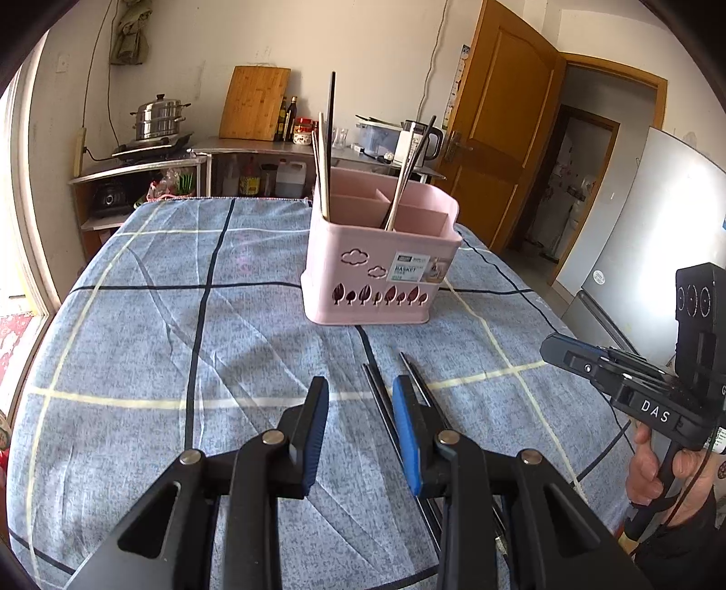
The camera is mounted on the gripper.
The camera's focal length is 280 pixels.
Q: How far is the metal counter at (254,148) from me, looking through this camera?
A: 97.2 centimeters.
Q: nearer the camera? the steamer pot at (159,120) or the wooden door at (499,118)
A: The steamer pot.
Q: Tell me by how much the surface at (591,236) is farther from the camera than the cutting board at (254,102).
A: 89.5 centimeters.
Q: Between the pink utensil basket at (377,272) and the surface at (167,168), which is nearer the lens?
A: The pink utensil basket at (377,272).
Q: Length of the straight line joining the cutting board at (254,102) and the steamer pot at (159,120)?
A: 51.9 centimeters.
Q: Which is nearer in depth, the surface at (387,497) or the surface at (369,294)?
A: The surface at (387,497).
